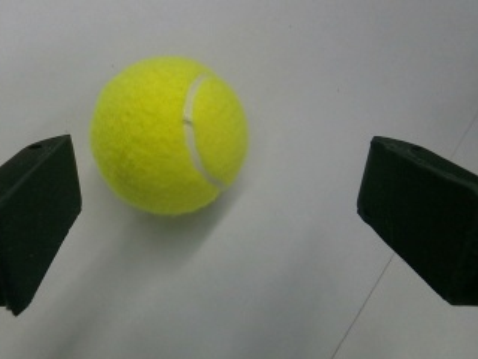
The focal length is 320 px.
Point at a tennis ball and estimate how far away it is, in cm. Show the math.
Location: (169, 135)
Edge pixels: (115, 77), (220, 191)
Size in the image = sqrt((220 - 115)^2 + (191 - 77)^2) = 155 px
Real size: about 5.8 cm
Depth = focal length * real size / size in the image = 320 * 5.8 / 155 = 12.0 cm
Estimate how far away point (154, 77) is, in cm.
11.5
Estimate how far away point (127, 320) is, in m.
0.139
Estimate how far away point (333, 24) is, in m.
0.236
